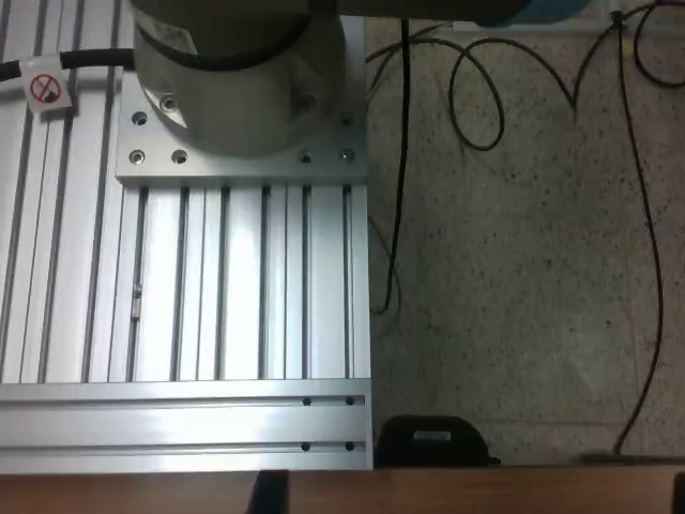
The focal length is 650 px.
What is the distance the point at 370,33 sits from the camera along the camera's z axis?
1.406 m

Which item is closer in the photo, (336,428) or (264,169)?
(336,428)

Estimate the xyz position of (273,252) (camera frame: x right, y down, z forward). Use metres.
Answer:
(-0.050, -0.005, 0.475)

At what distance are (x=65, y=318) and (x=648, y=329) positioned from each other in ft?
3.655

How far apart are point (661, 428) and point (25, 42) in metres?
1.187

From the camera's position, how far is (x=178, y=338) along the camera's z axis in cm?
46.1

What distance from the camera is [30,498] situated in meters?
0.486

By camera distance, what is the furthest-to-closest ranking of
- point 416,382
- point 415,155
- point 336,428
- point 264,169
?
point 415,155
point 416,382
point 264,169
point 336,428

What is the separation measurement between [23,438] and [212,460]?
127mm

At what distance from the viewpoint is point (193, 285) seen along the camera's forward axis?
0.469 metres

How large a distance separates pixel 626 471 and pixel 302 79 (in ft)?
1.208

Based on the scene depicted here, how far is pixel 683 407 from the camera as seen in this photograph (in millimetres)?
1222

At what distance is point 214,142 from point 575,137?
1.074 metres

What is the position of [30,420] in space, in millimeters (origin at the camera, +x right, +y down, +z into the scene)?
(-208, 108, 442)

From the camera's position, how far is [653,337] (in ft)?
4.110

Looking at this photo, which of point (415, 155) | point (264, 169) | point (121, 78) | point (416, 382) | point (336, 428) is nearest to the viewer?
point (336, 428)

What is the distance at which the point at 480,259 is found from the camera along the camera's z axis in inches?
50.61

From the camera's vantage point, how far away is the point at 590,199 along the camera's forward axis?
4.333 feet

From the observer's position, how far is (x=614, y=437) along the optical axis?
1206 millimetres

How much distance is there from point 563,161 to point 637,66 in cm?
27.2

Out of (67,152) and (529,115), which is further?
(529,115)

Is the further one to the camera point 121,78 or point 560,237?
point 560,237

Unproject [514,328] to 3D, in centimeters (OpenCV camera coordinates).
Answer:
(33.0, 13.2, 125.2)
